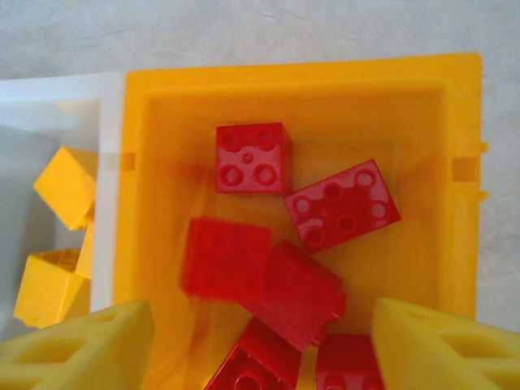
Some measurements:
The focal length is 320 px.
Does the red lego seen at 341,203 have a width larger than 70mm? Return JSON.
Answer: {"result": false}
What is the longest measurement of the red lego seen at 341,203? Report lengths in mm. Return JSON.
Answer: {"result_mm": 46}
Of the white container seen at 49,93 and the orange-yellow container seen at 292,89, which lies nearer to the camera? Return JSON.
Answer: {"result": "orange-yellow container"}
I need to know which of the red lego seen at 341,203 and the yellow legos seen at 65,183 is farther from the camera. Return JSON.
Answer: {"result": "yellow legos"}
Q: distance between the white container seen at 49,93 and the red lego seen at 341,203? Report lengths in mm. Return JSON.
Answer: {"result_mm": 135}
